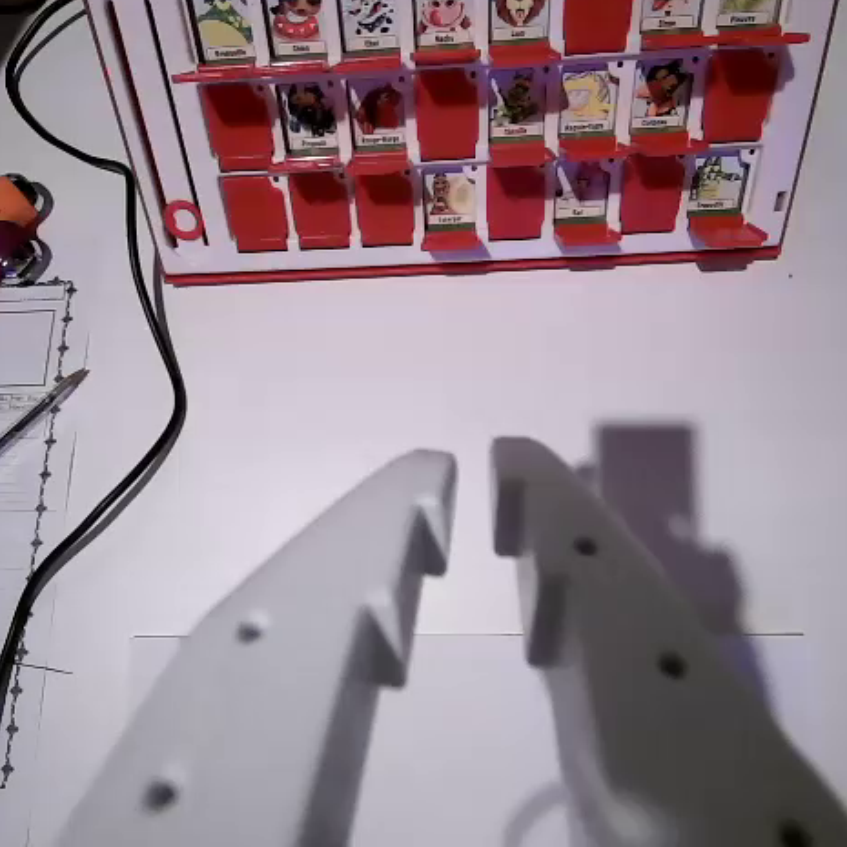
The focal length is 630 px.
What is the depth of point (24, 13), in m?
0.38
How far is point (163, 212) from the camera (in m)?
0.30
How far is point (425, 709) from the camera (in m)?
0.27
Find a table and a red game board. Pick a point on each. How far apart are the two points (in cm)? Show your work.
Table: at (742, 392), depth ~ 29.8 cm
Red game board: at (469, 126), depth ~ 28.1 cm
Offset across the image ~ 17.6 cm
Depth offset = 29.8 - 28.1 = 1.7 cm
Total distance = sqrt(offset across the image**2 + depth offset**2) = sqrt(17.6**2 + 1.7**2) = 17.7 cm
